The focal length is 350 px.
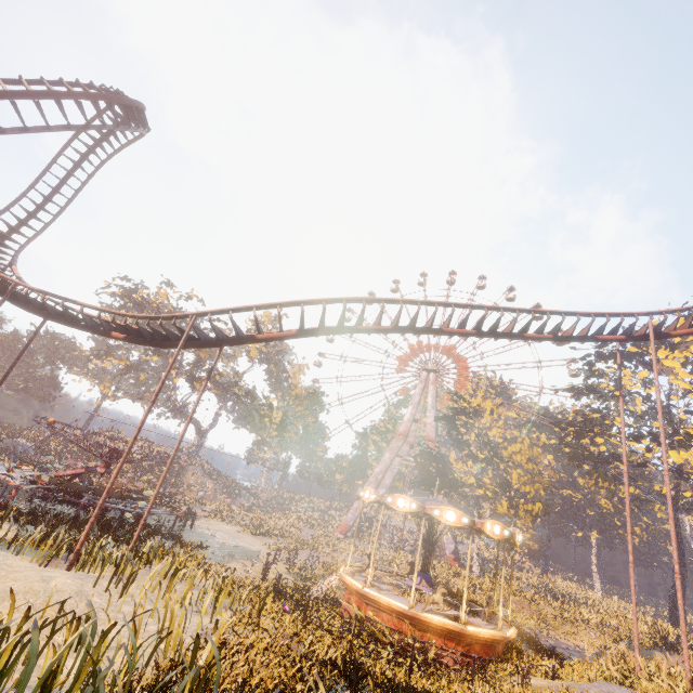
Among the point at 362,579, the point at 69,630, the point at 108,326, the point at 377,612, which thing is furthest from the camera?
the point at 108,326

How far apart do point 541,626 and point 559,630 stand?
1.18 metres

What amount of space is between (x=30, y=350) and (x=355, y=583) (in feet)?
251

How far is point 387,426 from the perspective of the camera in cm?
6644

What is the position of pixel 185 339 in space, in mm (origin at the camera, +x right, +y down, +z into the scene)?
(-6540, -286, 14094)

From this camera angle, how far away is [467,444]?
40.0 meters

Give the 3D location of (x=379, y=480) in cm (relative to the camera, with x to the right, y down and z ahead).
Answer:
(475, 1922, 4981)

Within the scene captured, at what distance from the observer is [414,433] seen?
2264 inches

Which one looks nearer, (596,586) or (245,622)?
(245,622)

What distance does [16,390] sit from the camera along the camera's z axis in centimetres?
6222

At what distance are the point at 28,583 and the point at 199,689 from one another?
7.43 metres

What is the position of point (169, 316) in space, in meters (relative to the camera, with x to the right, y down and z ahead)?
(-7.68, -1.29, 15.02)

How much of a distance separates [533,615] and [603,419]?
1896cm

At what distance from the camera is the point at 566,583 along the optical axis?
198 feet

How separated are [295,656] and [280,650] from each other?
37cm

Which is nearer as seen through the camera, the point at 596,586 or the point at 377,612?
the point at 377,612

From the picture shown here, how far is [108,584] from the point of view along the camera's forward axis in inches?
357

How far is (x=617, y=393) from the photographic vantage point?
1487 inches

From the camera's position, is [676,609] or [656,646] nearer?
[656,646]

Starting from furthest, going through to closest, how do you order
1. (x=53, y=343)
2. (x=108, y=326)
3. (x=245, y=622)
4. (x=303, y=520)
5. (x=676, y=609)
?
(x=53, y=343), (x=303, y=520), (x=676, y=609), (x=108, y=326), (x=245, y=622)

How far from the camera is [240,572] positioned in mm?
16875

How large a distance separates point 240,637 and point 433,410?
47.6 m

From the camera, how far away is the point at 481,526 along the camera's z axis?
13.9 meters
